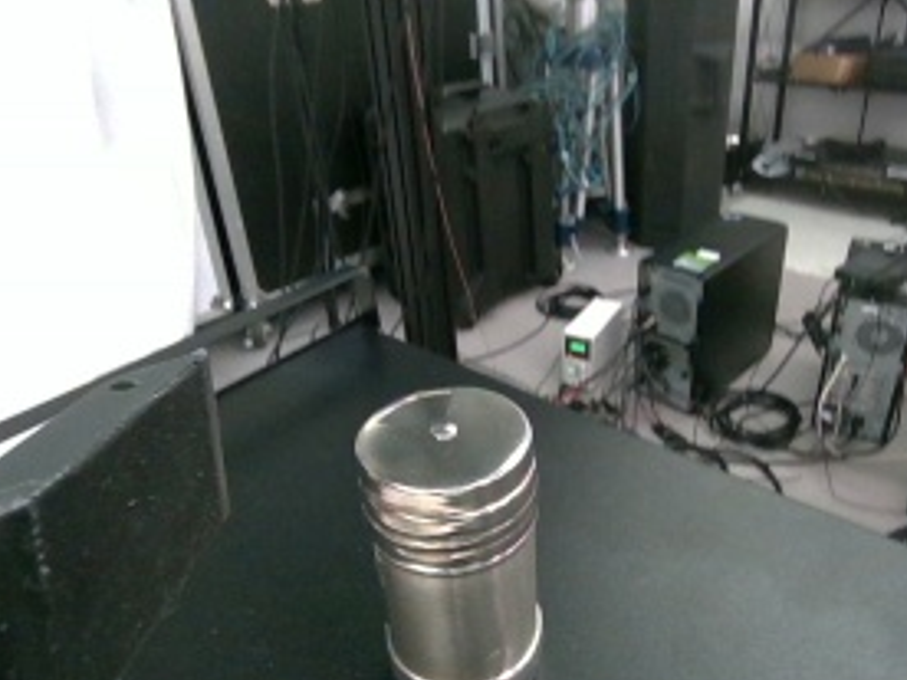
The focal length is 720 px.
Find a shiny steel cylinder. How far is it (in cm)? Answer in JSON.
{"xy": [445, 445], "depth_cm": 16.0}
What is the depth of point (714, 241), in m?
1.651
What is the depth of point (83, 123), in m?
1.503
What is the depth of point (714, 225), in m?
1.750
